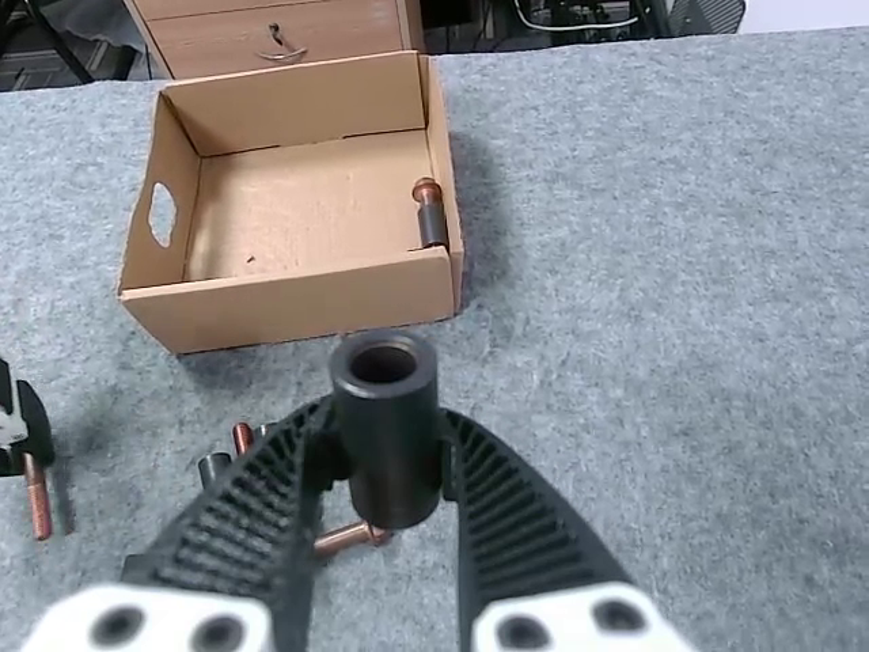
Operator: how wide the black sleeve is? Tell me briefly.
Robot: Close to 20 mm.
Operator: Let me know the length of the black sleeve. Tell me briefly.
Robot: 44 mm or so.
